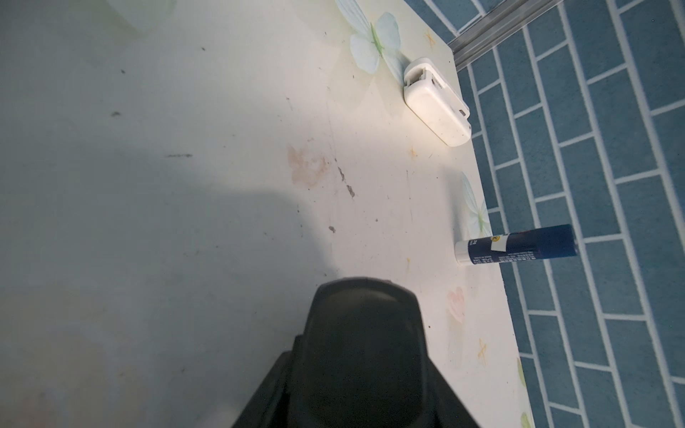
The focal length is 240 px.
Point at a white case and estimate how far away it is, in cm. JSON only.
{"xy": [431, 98], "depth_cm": 23.8}
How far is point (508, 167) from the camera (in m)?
0.39
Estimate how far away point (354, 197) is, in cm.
17.0
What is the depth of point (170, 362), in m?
0.09
